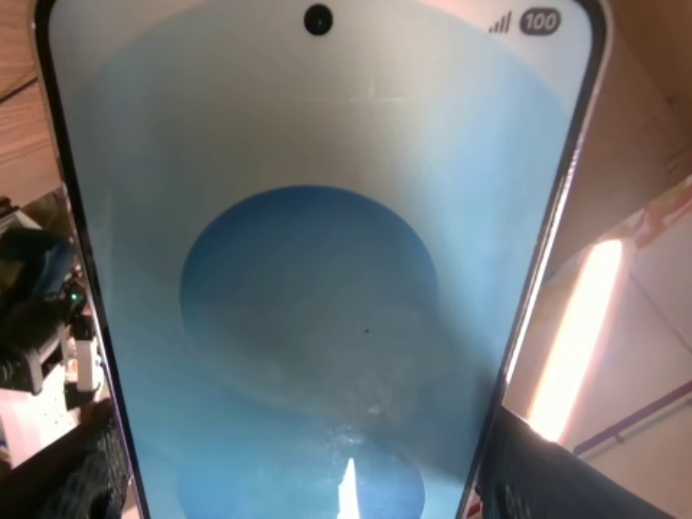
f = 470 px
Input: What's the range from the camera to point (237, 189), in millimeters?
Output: I'd say 65 millimeters.
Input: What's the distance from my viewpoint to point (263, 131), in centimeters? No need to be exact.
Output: Approximately 6 centimeters.
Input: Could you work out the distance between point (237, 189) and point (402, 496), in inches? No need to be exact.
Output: My estimate is 3 inches.
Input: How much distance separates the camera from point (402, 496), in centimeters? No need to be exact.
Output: Point (402, 496) sits about 9 centimeters away.
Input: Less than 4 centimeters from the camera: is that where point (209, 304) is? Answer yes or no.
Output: no
